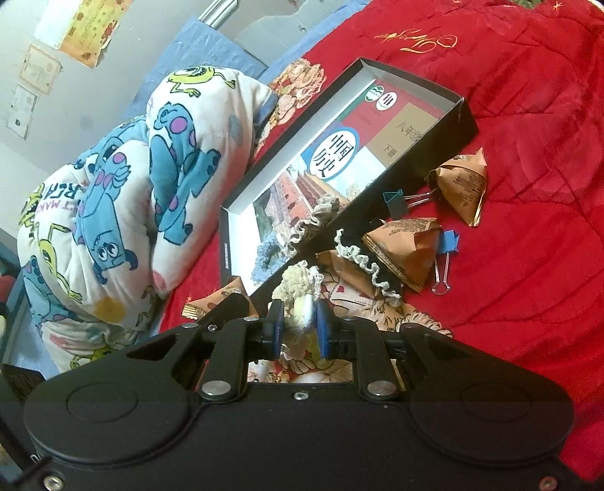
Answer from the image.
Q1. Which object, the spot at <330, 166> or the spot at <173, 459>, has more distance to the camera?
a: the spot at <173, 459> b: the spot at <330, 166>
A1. b: the spot at <330, 166>

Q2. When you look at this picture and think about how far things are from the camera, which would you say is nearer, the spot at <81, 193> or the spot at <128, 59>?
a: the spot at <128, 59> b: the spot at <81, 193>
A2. b: the spot at <81, 193>

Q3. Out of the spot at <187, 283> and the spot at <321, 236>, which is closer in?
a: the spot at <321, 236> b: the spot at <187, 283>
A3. a: the spot at <321, 236>

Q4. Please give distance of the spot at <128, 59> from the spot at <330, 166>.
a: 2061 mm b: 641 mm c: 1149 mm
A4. c: 1149 mm

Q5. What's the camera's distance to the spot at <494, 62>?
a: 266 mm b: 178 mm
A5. b: 178 mm

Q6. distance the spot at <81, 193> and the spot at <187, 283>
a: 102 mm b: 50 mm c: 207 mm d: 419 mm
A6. d: 419 mm

